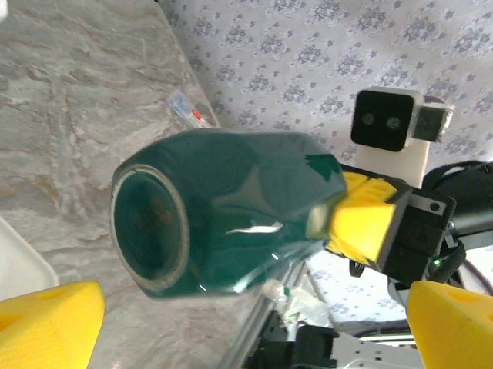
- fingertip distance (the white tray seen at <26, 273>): 316 millimetres
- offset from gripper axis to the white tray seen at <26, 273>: left by 231 millimetres, down by 141 millimetres
